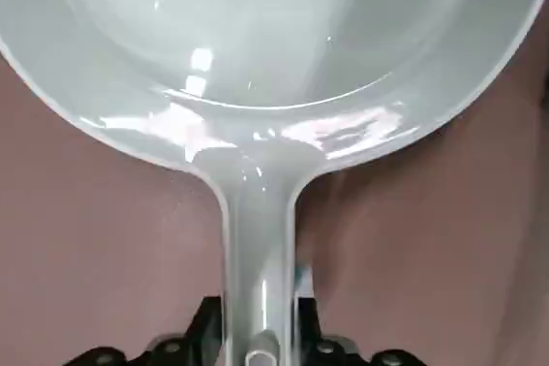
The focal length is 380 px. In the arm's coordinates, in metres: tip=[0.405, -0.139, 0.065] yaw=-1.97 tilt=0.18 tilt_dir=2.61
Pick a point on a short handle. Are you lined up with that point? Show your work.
Short handle: pixel (259, 277)
Going straight down, the gripper lands at: (260, 316)
Error right in the picture ≈ 0.001 m
Error up in the picture ≈ 0.023 m
Picture right, in the arm's axes = (cos(yaw), sin(yaw)) = (cos(-1.97), sin(-1.97)) = (-0.389, -0.921)
Picture up, in the arm's axes = (-sin(yaw), cos(yaw)) = (0.921, -0.389)
Move = error right * picture right + error up * picture up = 0.001 * (-0.389, -0.921) + 0.023 * (0.921, -0.389) = (0.021, -0.010) m
Goal = tip + move = (0.405, -0.139) + (0.021, -0.010) = (0.426, -0.149) m
Distance to move = sqrt(0.021^2 + (-0.010)^2) = 0.023 m
Lined up (within 0.02 m)? 0.023 >= 0.02, so no
